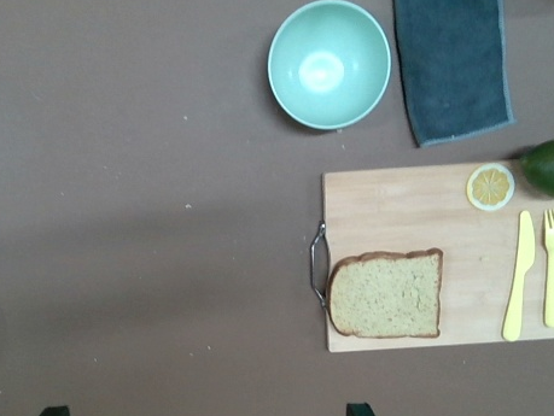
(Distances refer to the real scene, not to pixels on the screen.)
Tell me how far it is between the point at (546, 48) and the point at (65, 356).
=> ~71.7 centimeters
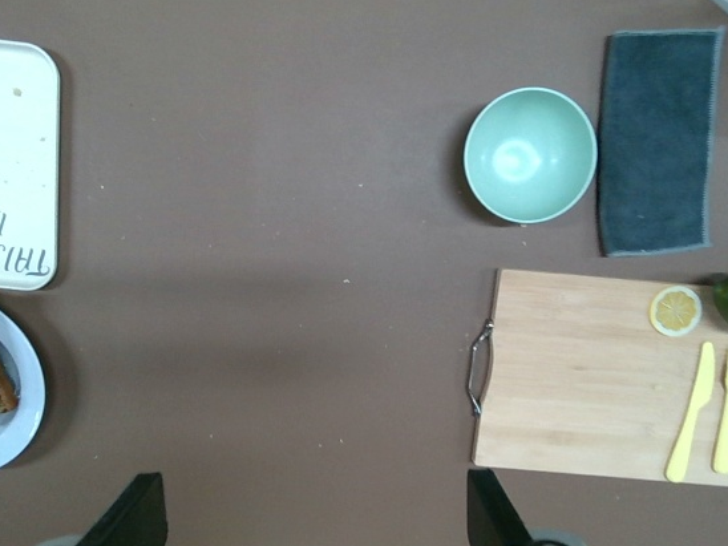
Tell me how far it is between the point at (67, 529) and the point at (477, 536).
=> ~67.0 centimeters
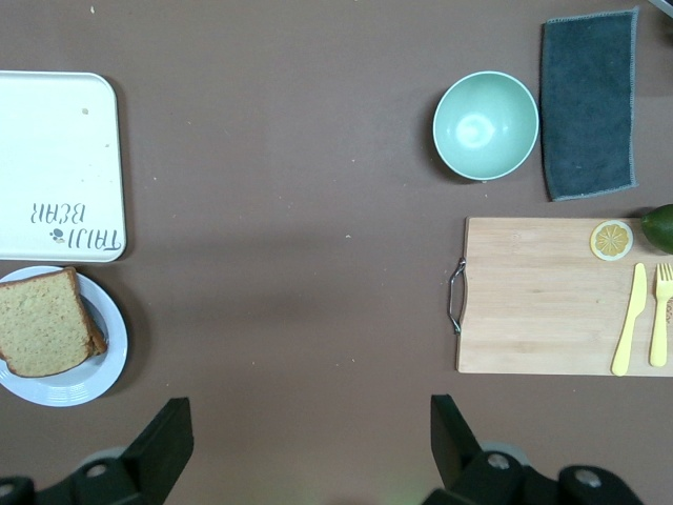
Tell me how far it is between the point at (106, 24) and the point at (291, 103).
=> ~27.1 centimeters
